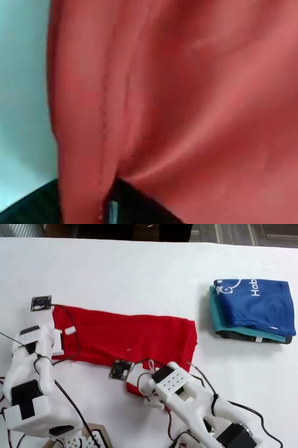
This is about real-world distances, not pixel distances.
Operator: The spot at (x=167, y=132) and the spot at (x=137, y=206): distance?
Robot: 2.7 centimetres
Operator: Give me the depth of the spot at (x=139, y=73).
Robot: 13.2 centimetres
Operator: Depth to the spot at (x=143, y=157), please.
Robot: 13.8 centimetres
